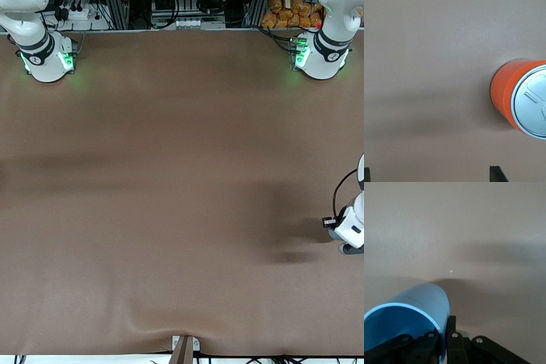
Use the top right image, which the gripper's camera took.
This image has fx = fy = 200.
The distance from the fingertips to the orange can at pixel 539,98 is 0.350m.
